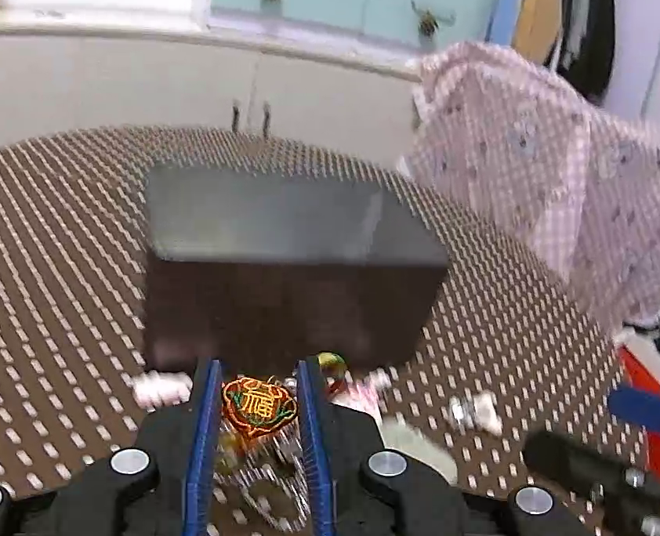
Query: What's the range from the camera to the spot at pixel (488, 395)? Roughly is fine.
Result: 25 cm
Query: what is distance of the spot at pixel (410, 450) to the camera
Roughly is fine.
Result: 20 cm
Query: Which is farther out, the spot at pixel (158, 335) or the spot at pixel (368, 53)?
Result: the spot at pixel (368, 53)
Query: What's the distance from my viewpoint to the spot at pixel (356, 146)? Roughly is fine.
Result: 114 cm
Query: Camera-wise, the spot at pixel (583, 3) or the spot at pixel (509, 99), which is closer?
Result: the spot at pixel (509, 99)
